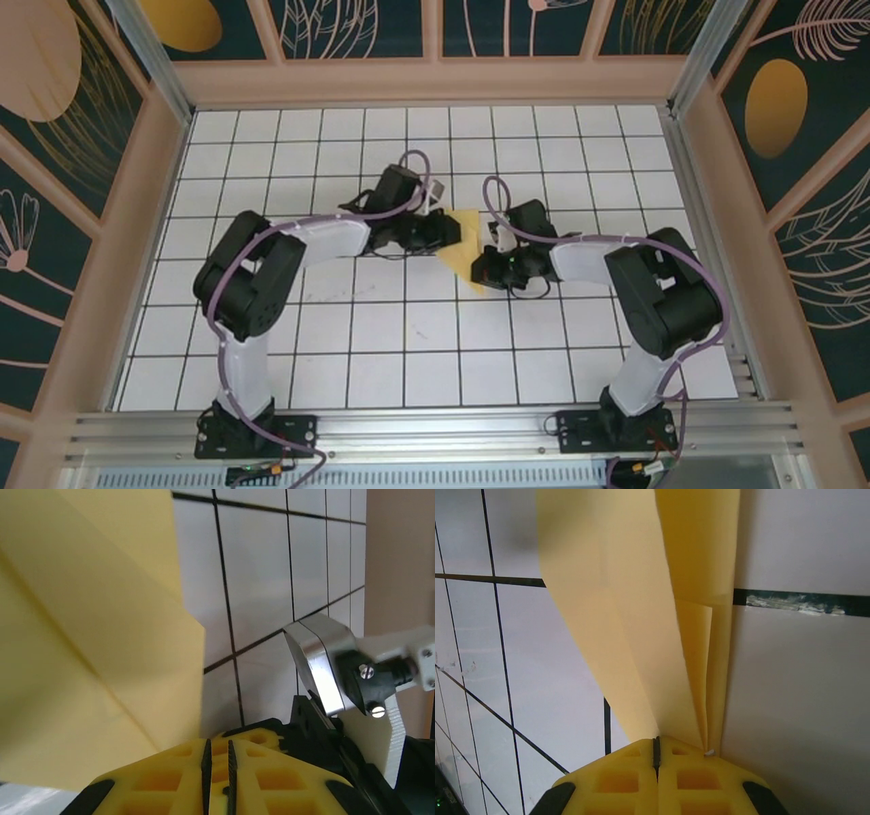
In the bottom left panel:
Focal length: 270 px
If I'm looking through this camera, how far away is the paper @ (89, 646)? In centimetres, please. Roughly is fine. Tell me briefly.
The paper @ (89, 646) appears at a camera distance of 11 centimetres.

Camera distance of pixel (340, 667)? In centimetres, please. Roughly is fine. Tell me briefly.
The depth of pixel (340, 667) is 12 centimetres.

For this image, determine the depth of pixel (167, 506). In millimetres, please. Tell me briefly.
From the viewpoint of this photo, pixel (167, 506) is 137 millimetres away.

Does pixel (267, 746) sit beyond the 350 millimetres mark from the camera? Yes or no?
no

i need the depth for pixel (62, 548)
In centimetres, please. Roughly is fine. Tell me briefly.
The camera is separated from pixel (62, 548) by 10 centimetres.

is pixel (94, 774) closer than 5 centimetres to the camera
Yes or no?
no

